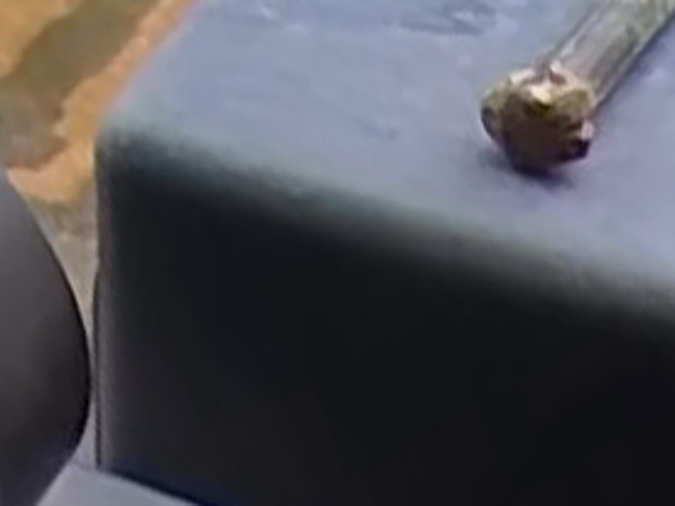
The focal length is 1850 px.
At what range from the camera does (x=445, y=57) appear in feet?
1.485

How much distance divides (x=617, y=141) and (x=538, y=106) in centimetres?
2.4

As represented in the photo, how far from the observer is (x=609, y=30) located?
17.02 inches

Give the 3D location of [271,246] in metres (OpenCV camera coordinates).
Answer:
(-0.015, -0.001, 0.412)

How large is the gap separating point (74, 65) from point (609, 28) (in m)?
0.568

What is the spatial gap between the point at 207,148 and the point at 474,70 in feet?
0.235

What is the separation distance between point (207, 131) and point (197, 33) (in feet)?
0.142

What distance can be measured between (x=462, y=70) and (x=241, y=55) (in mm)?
54

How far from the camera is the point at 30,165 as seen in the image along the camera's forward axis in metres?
0.909

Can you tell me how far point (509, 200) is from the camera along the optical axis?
0.408m

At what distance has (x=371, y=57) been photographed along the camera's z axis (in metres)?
0.450

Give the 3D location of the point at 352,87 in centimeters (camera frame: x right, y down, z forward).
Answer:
(0.4, -3.9, 44.0)

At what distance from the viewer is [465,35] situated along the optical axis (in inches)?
18.10

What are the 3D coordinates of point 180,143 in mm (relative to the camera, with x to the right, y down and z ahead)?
(-36, -25, 428)

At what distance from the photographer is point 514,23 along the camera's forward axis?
1.525 ft

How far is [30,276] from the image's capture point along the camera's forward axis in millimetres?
322

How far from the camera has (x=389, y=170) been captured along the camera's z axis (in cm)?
42.3
